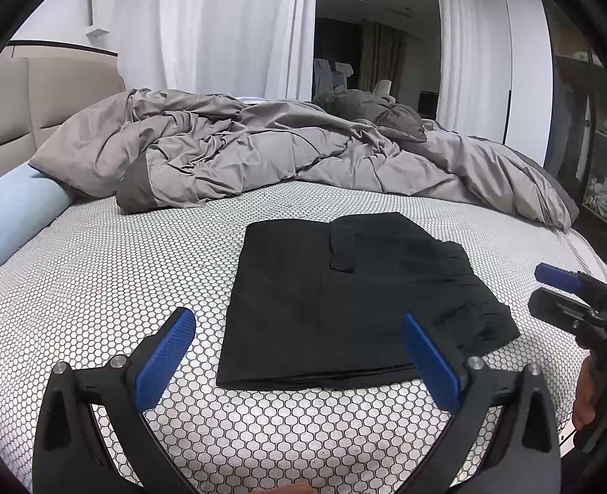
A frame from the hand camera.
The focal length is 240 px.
Can you see the crumpled grey duvet?
yes
